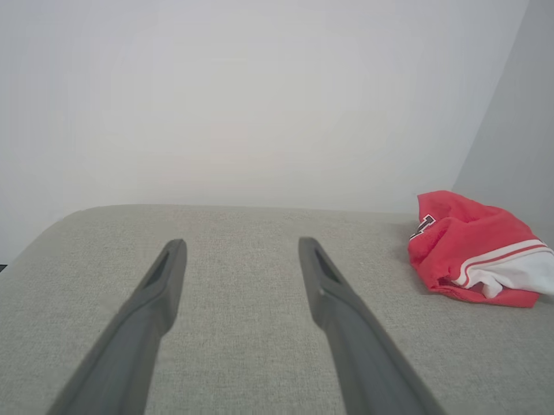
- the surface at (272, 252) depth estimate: 37.0 cm
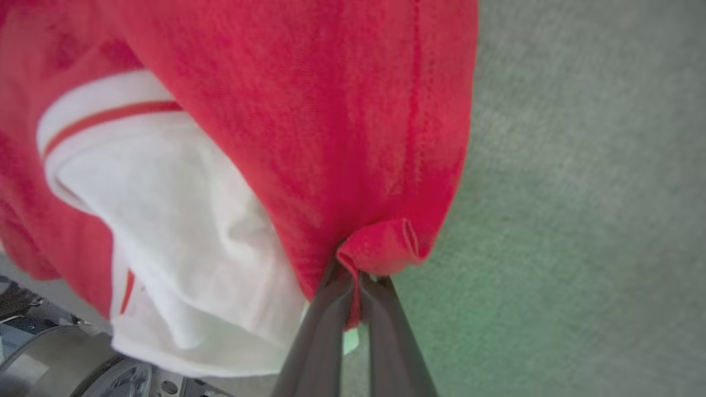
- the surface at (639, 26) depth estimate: 7.6 cm
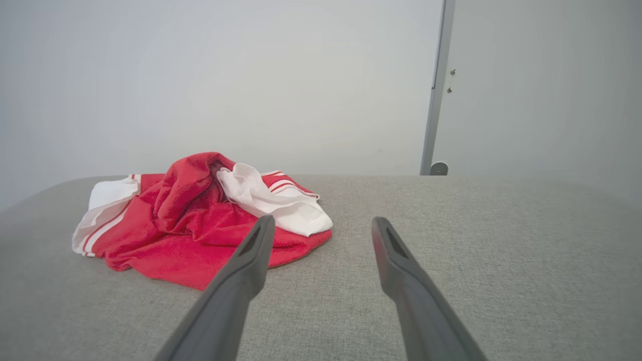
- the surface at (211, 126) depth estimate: 67.5 cm
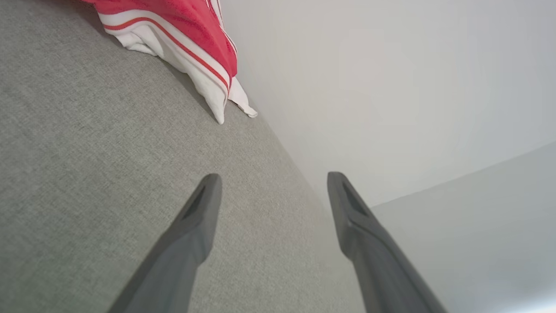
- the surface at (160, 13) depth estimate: 20.1 cm
